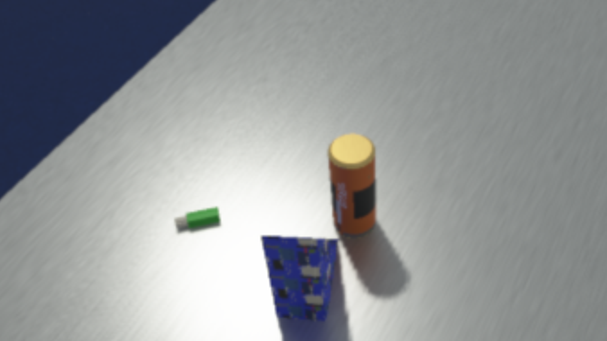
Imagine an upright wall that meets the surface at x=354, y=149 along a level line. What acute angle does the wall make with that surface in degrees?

90

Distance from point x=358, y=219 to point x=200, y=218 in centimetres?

19.9

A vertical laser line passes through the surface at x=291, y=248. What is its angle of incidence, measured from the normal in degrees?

90

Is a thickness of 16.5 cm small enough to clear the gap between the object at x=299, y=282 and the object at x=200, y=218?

no

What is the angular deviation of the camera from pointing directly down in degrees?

42

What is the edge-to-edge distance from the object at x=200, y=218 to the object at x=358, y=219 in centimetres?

14.0

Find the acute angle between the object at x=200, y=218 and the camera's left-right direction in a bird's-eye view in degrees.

12

